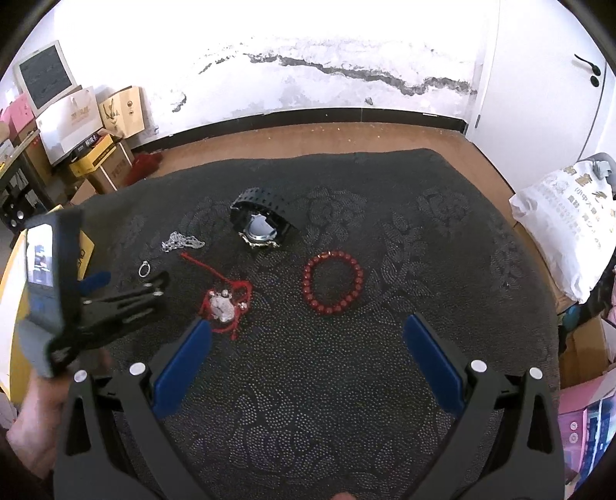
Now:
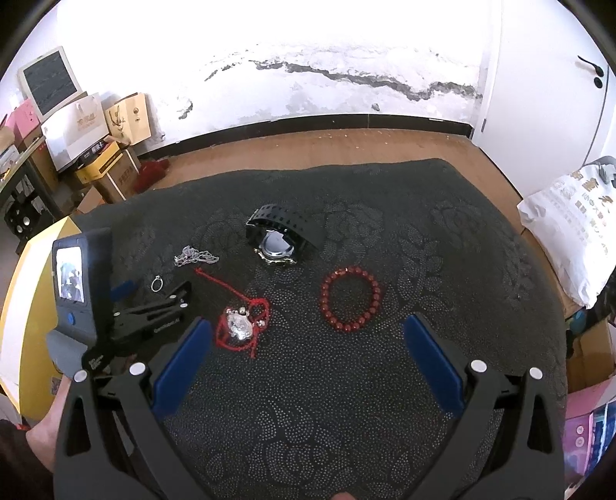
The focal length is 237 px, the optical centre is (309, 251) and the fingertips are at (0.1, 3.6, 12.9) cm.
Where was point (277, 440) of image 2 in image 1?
[257, 425]
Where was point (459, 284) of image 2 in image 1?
[444, 270]
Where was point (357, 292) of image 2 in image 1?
[339, 275]
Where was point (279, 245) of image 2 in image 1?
[263, 229]
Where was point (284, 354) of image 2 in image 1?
[265, 337]
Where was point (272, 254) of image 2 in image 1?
[256, 237]
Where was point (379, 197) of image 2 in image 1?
[364, 184]
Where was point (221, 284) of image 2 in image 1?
[205, 267]
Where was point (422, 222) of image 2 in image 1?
[407, 208]
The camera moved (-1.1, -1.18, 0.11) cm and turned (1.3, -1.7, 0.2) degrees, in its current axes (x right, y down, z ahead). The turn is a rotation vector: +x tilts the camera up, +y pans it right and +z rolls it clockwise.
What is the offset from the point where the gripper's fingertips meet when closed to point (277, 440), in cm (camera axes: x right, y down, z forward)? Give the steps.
In image 1: (257, 425)
Lens distortion: too large to triangulate
Estimated depth ≈ 15.2 cm
Right of the camera ≈ -2.7 cm
Down from the camera ≈ 16.1 cm
Offset = (right, down, depth) - fingertips = (-2.7, 16.1, 15.2) - (0.1, 3.6, 12.9) = (-2.8, 12.5, 2.3) cm
Between the fingers? no
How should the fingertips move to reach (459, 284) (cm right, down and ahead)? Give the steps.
In image 1: (444, 270)
Lens distortion: too large to triangulate
Estimated depth ≈ 22.3 cm
Right of the camera ≈ 16.7 cm
Down from the camera ≈ 3.7 cm
Offset = (right, down, depth) - fingertips = (16.7, 3.7, 22.3) - (0.1, 3.6, 12.9) = (16.6, 0.1, 9.4) cm
Between the fingers? no
